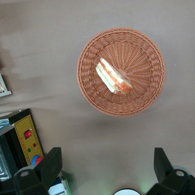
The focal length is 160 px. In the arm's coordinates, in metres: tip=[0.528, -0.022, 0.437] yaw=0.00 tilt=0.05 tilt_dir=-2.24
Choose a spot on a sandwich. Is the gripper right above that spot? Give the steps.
Sandwich: at (113, 77)
Where the gripper would land: (120, 89)
Error right in the picture ≈ -0.019 m
Error up in the picture ≈ 0.051 m
Picture right, in the arm's axes = (cos(yaw), sin(yaw)) = (cos(0.00), sin(0.00)) = (1.000, 0.000)
Picture up, in the arm's axes = (-sin(yaw), cos(yaw)) = (0.000, 1.000)
Move = error right · picture right + error up · picture up = -0.019 · (1.000, 0.000) + 0.051 · (0.000, 1.000) = (-0.019, 0.051) m
New position = tip + move = (0.528, -0.022) + (-0.019, 0.051) = (0.509, 0.029) m
Length of the move = √((-0.019)² + 0.051²) = 0.054 m
Lined up (within 0.02 m)? 0.054 ≥ 0.02, so no
